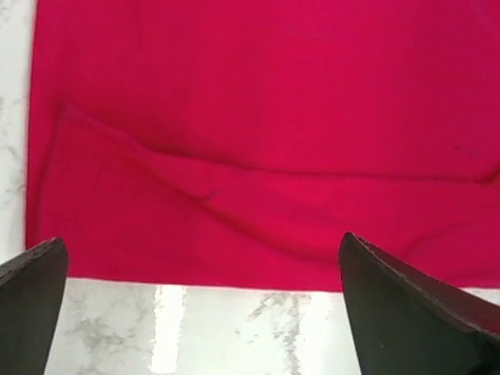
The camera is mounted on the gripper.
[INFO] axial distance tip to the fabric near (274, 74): 234 millimetres
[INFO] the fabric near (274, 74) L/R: right
